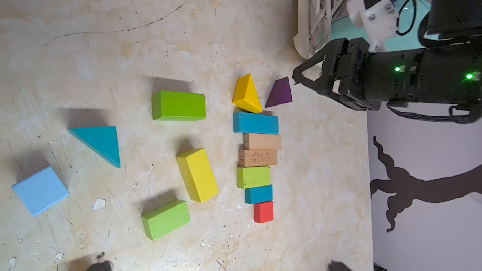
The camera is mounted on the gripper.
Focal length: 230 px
Estimate the actual length of the yellow cube near [194, 165]. Report lengths in mm. Leave out the unit.
63
Grasp planning: width of the yellow cube near [194, 165]? Report lengths in mm. Leave out the unit.
37
When you look at this picture and think about how far things are from the camera, which would you say is nearer, the yellow cube near [194, 165] or the light blue block near [247, 122]?
yellow cube
